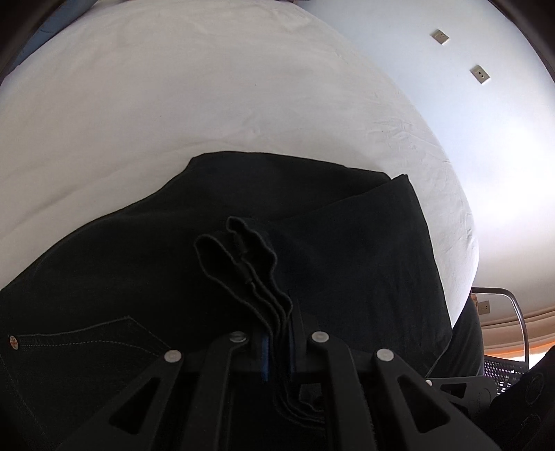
How far back from the lens is the point at (186,159)? A rough figure will do. Spell it out. sixteen centimetres
Could you estimate how far the point at (225,139) is from the camera? A rough figure will do. Spell it out. seventeen centimetres
Checking: how far is the point at (149,94) from the point at (186,159)? A rough figure will do. Spell it out. eleven centimetres
How far does the point at (149,94) lie from the point of view of this shot? A rough figure will do. Spell it out. sixteen centimetres
Which lies at the greater depth: the point at (107,290) or the point at (354,79)? the point at (354,79)
Depth reading at the point at (429,145)? A rough figure will do. Spell it out. thirty centimetres
In this picture, how far from the camera is the point at (387,254)? A rough figure will do. Spell it out. eighteen centimetres
